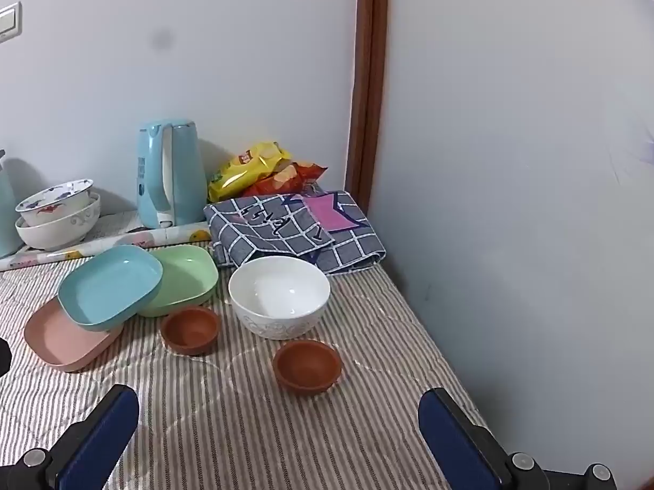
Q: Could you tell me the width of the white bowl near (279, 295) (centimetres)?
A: 11.9
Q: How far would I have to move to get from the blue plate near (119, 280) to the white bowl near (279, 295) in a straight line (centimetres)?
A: 22.7
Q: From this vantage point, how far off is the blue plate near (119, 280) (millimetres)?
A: 426
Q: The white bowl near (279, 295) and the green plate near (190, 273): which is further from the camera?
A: green plate
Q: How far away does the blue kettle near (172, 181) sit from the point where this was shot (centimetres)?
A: 54.2
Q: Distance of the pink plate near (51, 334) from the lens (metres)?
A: 0.385
